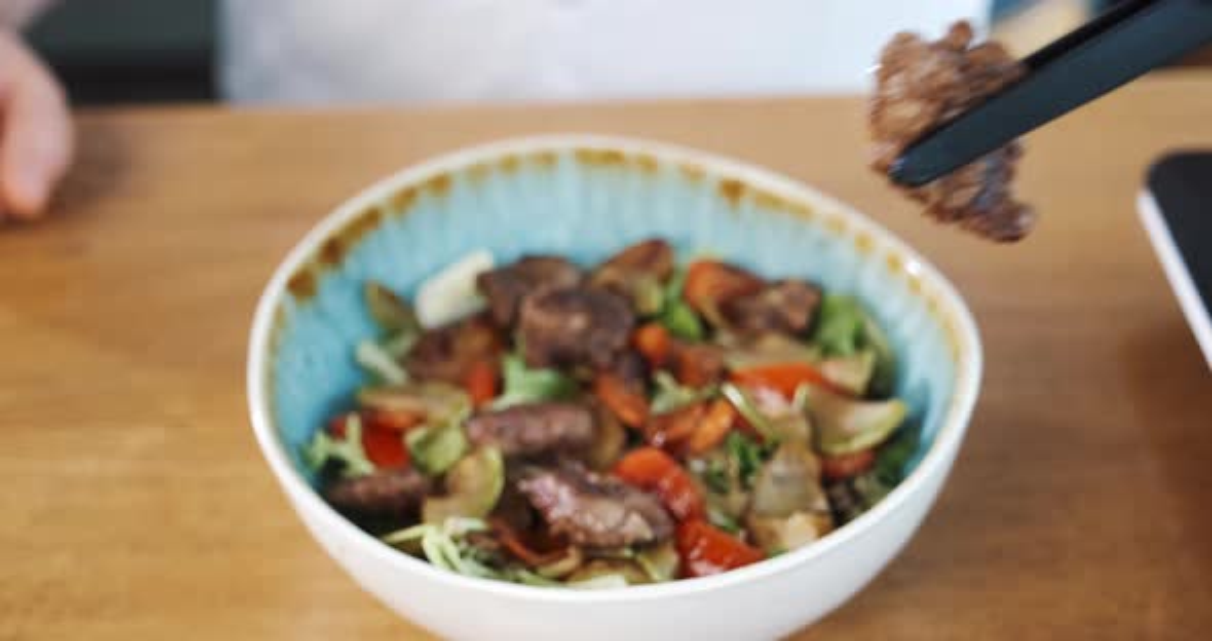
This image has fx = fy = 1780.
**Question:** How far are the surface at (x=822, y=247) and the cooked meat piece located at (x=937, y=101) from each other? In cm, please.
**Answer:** 10.2 centimeters

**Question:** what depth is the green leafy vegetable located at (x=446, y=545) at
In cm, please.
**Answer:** 40.6 centimeters

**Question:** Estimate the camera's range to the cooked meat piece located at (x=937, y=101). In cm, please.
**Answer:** 38.3 centimeters

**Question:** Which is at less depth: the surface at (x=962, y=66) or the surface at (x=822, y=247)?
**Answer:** the surface at (x=962, y=66)

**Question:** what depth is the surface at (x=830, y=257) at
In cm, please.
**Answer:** 47.9 centimeters

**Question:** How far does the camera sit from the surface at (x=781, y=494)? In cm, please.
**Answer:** 42.8 centimeters

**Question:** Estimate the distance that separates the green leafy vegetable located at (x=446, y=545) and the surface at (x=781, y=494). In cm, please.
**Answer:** 8.2 centimeters

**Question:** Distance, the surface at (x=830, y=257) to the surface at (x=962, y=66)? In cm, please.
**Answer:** 10.3 centimeters

